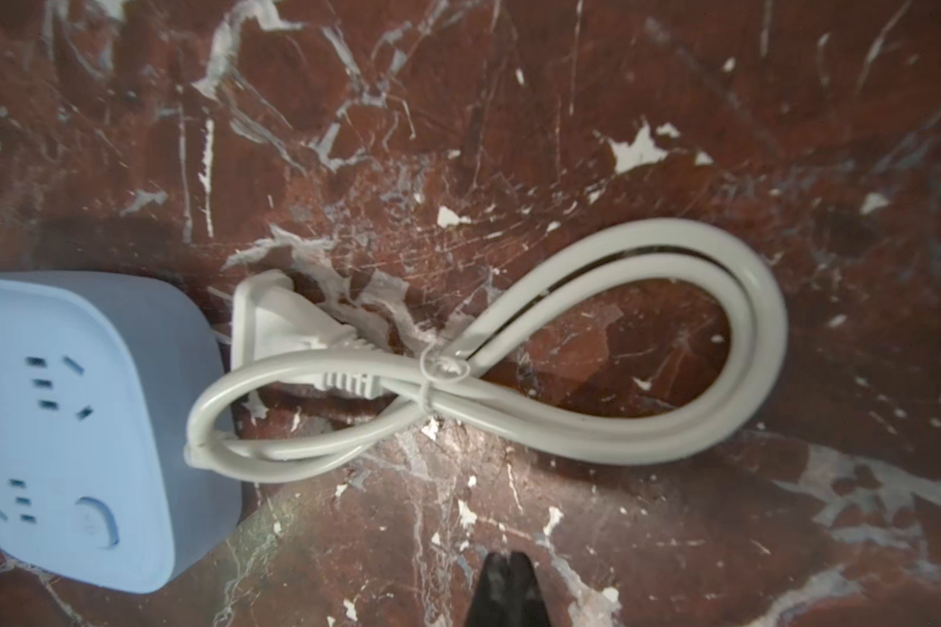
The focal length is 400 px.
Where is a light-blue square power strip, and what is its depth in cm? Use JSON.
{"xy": [84, 354], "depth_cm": 11.6}
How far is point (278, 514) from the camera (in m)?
0.150
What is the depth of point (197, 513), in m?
0.134
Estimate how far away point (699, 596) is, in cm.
11.8
